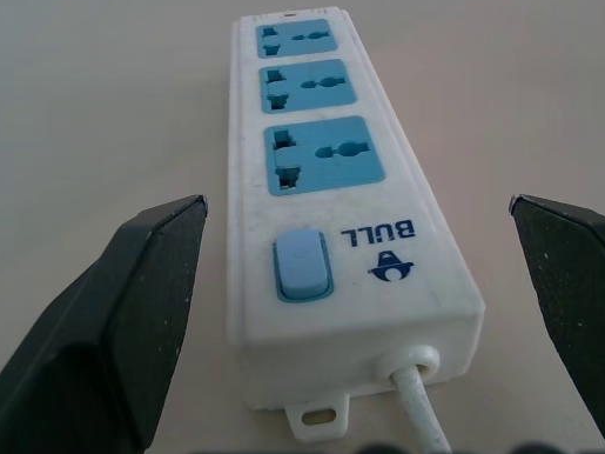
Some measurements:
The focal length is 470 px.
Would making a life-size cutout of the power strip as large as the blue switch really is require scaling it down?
Yes.
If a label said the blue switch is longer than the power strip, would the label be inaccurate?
Yes.
